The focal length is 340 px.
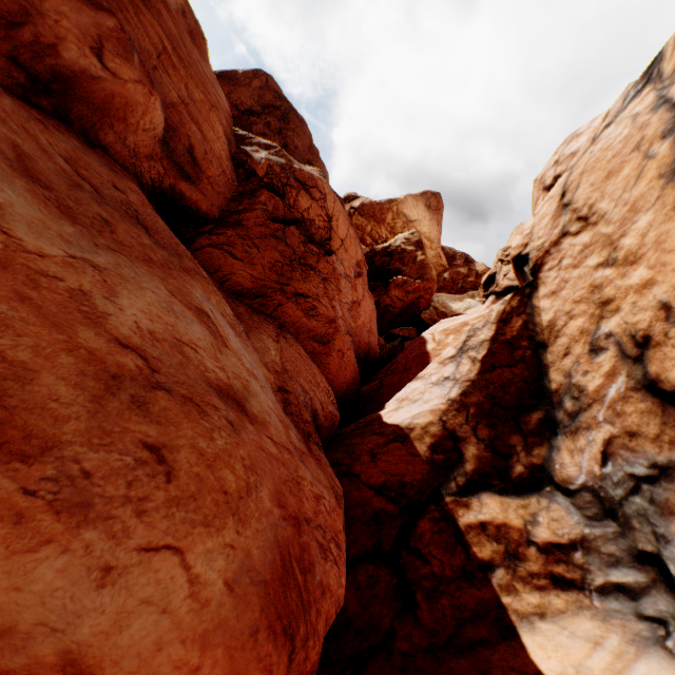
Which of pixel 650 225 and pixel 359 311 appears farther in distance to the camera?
pixel 359 311

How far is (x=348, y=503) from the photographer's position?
925 cm

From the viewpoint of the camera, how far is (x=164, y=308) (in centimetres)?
620

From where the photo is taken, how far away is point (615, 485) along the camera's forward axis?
826cm

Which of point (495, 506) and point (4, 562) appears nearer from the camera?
point (4, 562)

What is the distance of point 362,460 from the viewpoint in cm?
1007

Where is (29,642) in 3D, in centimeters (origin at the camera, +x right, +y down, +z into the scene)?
(-287, 284, 314)

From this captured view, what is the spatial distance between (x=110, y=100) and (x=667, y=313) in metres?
16.9

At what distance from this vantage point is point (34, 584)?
3154 millimetres

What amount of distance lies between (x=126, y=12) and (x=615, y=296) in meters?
20.6

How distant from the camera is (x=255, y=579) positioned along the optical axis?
4379 mm

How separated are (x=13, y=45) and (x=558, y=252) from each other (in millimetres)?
17492

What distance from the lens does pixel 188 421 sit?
15.7ft

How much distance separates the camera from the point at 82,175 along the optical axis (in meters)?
8.36

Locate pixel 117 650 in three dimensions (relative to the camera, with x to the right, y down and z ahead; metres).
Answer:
(-2.19, 3.12, 3.36)

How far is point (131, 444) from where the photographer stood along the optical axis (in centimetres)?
405

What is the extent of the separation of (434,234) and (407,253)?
18.8 meters

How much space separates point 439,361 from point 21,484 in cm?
1192

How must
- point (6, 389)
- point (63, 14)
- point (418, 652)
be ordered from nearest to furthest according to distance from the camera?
1. point (6, 389)
2. point (418, 652)
3. point (63, 14)

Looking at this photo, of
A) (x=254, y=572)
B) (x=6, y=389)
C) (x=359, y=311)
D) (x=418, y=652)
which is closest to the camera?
(x=6, y=389)

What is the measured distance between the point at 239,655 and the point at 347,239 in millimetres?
22318

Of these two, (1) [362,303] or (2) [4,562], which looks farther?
(1) [362,303]

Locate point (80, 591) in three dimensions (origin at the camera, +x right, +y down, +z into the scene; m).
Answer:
(-2.49, 2.46, 3.28)
